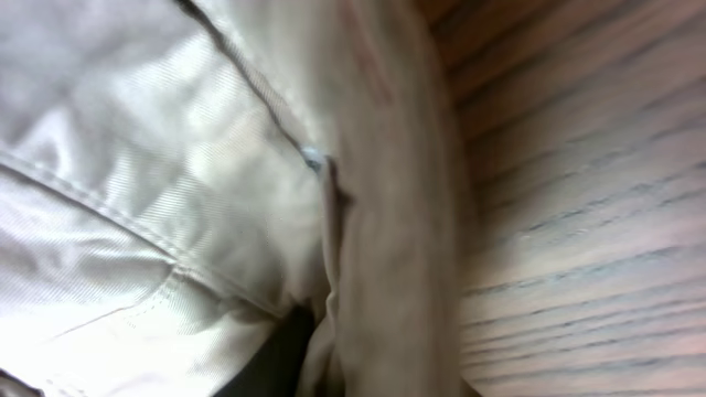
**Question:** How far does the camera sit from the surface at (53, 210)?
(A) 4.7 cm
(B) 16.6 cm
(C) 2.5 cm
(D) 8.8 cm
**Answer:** (D)

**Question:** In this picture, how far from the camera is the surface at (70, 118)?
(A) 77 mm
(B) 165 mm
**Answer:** (A)

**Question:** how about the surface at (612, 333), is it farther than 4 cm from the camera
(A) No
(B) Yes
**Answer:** (B)

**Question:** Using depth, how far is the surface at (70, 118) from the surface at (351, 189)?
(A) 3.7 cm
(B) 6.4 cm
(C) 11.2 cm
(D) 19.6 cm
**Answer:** (B)

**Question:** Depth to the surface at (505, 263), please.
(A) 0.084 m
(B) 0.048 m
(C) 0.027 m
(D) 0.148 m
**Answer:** (A)

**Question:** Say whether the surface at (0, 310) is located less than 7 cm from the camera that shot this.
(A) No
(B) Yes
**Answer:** (A)

